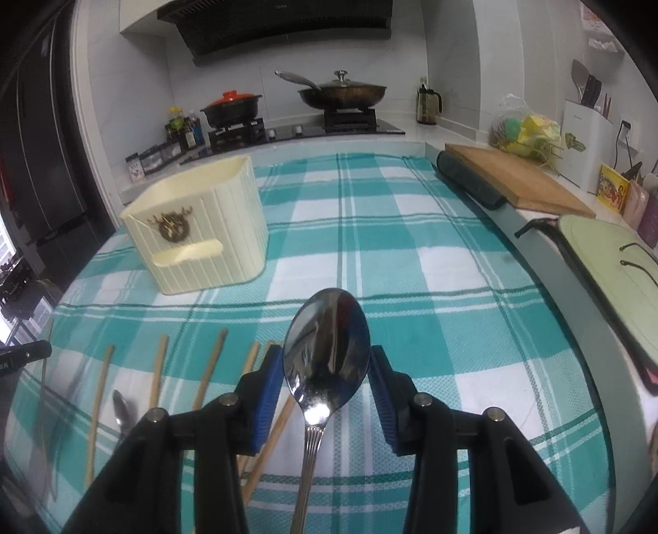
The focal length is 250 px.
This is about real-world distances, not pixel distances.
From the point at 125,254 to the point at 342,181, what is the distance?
0.473 metres

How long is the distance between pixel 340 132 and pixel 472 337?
664 mm

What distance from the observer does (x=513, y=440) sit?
0.160ft

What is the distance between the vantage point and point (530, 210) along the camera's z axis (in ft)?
0.804

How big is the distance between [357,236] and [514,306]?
0.713 ft

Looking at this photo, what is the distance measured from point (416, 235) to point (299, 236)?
162mm

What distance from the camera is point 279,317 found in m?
0.243

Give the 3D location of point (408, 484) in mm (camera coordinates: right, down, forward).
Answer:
(56, 133, 122)

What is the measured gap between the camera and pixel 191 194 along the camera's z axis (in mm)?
205

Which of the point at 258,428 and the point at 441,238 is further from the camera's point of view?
the point at 441,238

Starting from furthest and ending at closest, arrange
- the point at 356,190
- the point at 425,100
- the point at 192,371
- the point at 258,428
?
the point at 425,100
the point at 356,190
the point at 192,371
the point at 258,428

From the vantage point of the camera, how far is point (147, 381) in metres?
0.193

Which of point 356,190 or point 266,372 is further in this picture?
point 356,190

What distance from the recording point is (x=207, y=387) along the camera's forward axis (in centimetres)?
19.0

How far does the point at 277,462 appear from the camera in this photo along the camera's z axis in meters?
0.143

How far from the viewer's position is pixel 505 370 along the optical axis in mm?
168

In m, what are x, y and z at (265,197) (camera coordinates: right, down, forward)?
(-0.115, -0.171, 0.467)

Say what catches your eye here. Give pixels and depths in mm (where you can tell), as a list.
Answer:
- wooden cutting board (518, 180): 289 mm
- metal spoon (326, 362)
- pale green lid (612, 267)
